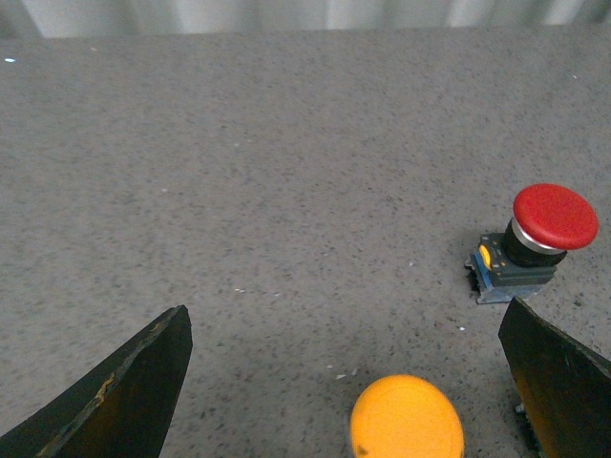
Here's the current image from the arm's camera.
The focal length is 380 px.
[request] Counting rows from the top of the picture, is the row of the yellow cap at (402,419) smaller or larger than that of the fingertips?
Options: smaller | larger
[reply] larger
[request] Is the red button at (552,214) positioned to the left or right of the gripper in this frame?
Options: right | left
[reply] right
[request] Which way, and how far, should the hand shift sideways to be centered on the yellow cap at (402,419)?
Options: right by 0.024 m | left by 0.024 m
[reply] right by 0.024 m
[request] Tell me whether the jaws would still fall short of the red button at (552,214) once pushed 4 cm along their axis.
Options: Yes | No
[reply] Yes
